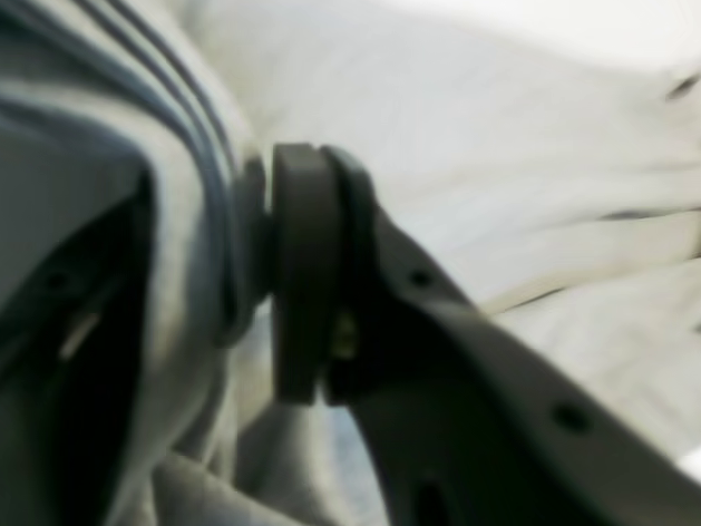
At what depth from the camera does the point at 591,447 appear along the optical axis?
0.065 metres

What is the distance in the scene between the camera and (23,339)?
6.9cm

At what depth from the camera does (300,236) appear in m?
0.095

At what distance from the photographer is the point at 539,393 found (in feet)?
0.233

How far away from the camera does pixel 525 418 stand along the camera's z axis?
2.63 inches

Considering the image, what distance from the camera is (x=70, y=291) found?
80 millimetres

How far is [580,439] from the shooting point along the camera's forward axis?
0.219 ft
